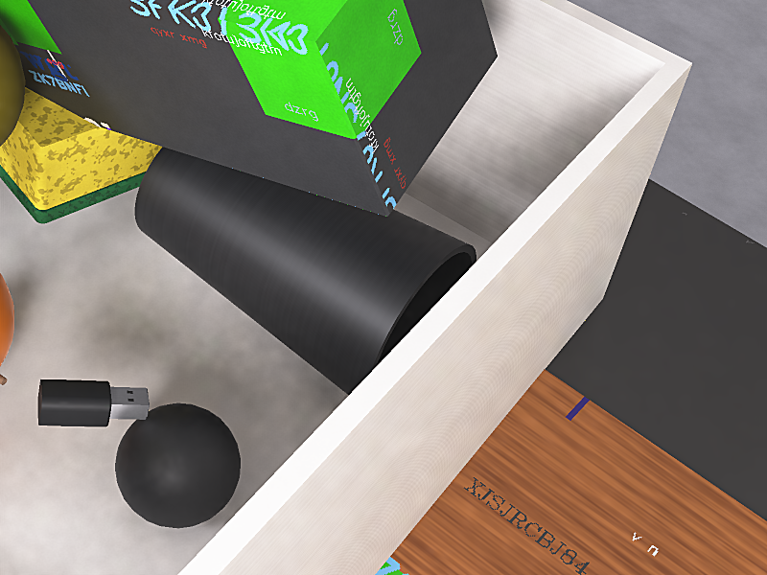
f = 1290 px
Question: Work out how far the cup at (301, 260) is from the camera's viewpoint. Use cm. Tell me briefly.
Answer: 43.2 centimetres or so.

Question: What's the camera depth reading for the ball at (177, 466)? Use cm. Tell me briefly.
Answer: Estimated at 39.6 centimetres.

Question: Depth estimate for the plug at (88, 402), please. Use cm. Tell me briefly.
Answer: Depth: 39.5 centimetres.

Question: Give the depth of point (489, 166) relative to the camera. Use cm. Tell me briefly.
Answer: Estimated at 50.4 centimetres.

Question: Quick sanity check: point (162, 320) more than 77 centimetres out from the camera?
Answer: No.

